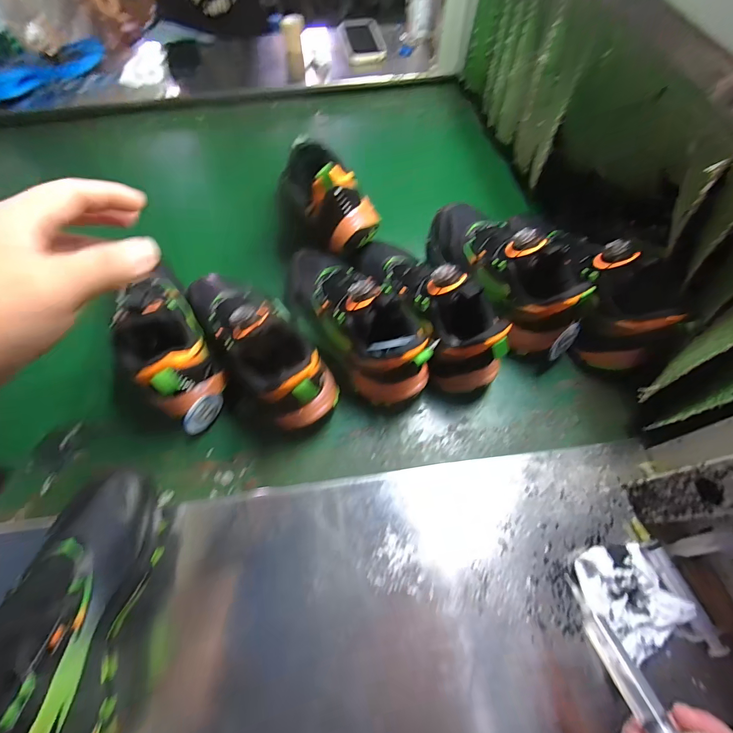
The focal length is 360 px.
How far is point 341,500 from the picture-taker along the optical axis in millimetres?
379

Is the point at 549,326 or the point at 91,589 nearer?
the point at 91,589

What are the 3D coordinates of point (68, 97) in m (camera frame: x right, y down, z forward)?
(-0.632, -0.570, 0.765)

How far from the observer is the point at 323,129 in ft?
2.576

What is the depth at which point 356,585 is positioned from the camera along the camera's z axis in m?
0.345

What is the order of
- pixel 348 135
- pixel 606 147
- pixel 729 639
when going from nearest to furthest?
pixel 729 639 < pixel 606 147 < pixel 348 135

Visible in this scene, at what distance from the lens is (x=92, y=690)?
11.78 inches

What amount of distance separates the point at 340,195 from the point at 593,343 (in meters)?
0.362

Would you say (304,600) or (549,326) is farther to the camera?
(549,326)

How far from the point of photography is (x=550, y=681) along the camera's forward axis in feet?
1.025

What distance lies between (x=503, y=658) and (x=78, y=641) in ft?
1.135

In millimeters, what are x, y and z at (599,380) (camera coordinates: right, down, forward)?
(293, 17, 455)

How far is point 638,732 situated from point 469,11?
3.349ft

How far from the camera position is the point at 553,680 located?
12.32 inches

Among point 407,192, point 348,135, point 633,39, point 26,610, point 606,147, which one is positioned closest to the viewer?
point 26,610

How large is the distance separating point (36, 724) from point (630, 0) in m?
0.769

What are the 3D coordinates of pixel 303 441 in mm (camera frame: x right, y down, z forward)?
(-78, 92, 445)

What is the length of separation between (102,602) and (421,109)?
3.181ft

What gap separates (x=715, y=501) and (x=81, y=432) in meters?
0.658

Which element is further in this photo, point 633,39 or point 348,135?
point 348,135

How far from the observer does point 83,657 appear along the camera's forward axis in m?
0.279

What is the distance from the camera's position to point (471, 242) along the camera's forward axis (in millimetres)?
483

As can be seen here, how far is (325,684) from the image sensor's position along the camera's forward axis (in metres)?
0.308
